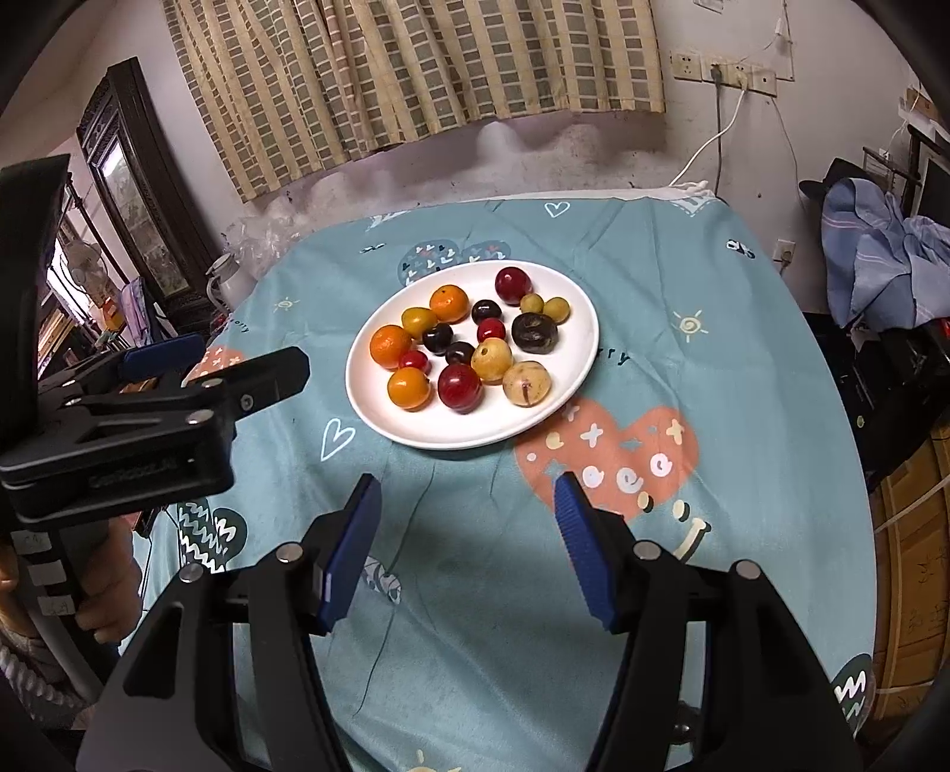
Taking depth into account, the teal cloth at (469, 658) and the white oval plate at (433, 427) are 19.9 cm apart.
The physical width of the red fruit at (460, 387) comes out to 4.1 cm.
